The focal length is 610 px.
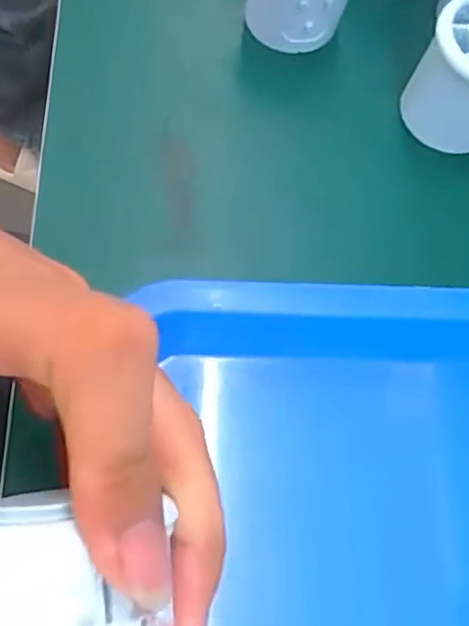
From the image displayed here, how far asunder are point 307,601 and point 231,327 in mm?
125

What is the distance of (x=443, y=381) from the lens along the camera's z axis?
0.273 meters

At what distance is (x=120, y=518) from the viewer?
0.370ft

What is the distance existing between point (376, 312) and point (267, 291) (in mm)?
46

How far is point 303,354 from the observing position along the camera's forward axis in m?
0.269

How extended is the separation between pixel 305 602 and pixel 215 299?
13.9 centimetres

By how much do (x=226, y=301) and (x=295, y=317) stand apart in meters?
0.029

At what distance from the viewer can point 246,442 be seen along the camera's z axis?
0.916ft

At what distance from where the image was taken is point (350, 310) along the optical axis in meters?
0.256

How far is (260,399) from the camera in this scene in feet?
0.905

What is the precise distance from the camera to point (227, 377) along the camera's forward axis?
10.67 inches

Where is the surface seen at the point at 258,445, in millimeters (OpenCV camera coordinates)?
(10, 59, 279)

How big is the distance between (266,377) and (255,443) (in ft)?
0.103

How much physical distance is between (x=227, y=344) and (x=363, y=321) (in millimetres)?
57

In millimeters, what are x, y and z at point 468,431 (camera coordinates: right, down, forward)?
(99, 50, 278)

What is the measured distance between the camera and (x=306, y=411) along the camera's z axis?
0.278m

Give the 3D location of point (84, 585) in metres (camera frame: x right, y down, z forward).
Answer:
(-0.029, 0.053, 0.118)

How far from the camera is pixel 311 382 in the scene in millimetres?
274
